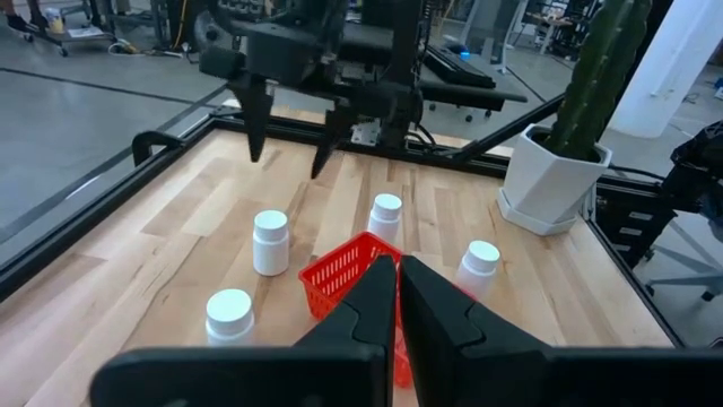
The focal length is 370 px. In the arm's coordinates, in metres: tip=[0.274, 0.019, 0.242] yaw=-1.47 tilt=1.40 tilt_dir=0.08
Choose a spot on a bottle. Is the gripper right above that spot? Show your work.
Bottle: at (269, 221)
Spot straight below the gripper: below the picture
Gap right in the picture ≈ -0.094 m
Gap up in the picture ≈ 0.259 m
Picture right, in the arm's axes = (cos(yaw), sin(yaw)) = (cos(-1.47), sin(-1.47)) = (0.101, -0.995)
Picture up, in the arm's axes = (-sin(yaw), cos(yaw)) = (0.995, 0.101)
Move = gap right × picture right + gap up × picture up = -0.094 × (0.101, -0.995) + 0.259 × (0.995, 0.101) = (0.248, 0.120) m
Target = tip + move = (0.274, 0.019) + (0.248, 0.120) = (0.522, 0.139) m
Distance to move = √(0.248² + 0.120²) = 0.276 m
Lined up (within 0.02 m)? 0.276 ≥ 0.02, so no
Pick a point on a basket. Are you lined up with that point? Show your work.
Basket: at (330, 276)
Spot straight below the gripper: below the picture
Gap right in the picture ≈ -0.019 m
Gap up in the picture ≈ 0.226 m
Picture right, in the arm's axes = (cos(yaw), sin(yaw)) = (cos(-1.47), sin(-1.47)) = (0.101, -0.995)
Picture up, in the arm's axes = (-sin(yaw), cos(yaw)) = (0.995, 0.101)
Move = gap right × picture right + gap up × picture up = -0.019 × (0.101, -0.995) + 0.226 × (0.995, 0.101) = (0.223, 0.042) m
Target = tip + move = (0.274, 0.019) + (0.223, 0.042) = (0.497, 0.061) m
Distance to move = √(0.223² + 0.042²) = 0.227 m
Lined up (within 0.02 m)? 0.227 ≥ 0.02, so no
